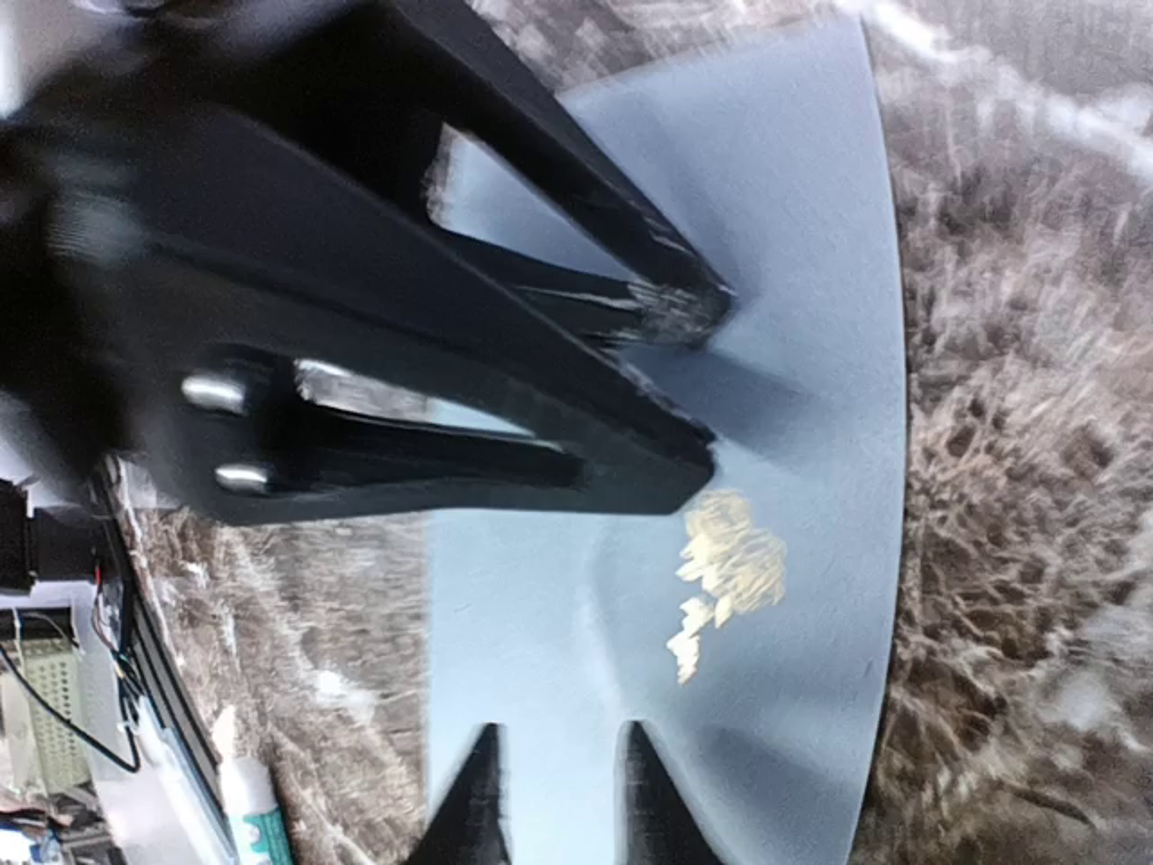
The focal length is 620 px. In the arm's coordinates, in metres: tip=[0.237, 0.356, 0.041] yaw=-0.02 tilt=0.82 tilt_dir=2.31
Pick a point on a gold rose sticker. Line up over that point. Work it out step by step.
Gold rose sticker: at (734, 559)
Where the gripper would land: (636, 708)
Offset right in the picture ≈ 0.019 m
Offset up in the picture ≈ 0.030 m
Picture right, in the arm's axes = (cos(yaw), sin(yaw)) = (cos(-0.02), sin(-0.02)) = (1.000, -0.020)
Picture up, in the arm's axes = (-sin(yaw), cos(yaw)) = (0.020, 1.000)
Move = offset right × picture right + offset up × picture up = 0.019 × (1.000, -0.020) + 0.030 × (0.020, 1.000) = (0.020, 0.030) m
Target = tip + move = (0.237, 0.356) + (0.020, 0.030) = (0.257, 0.386) m
Length of the move = √(0.020² + 0.030²) = 0.036 m
Lined up before moving (within 0.02 m)? 0.036 ≥ 0.02, so no
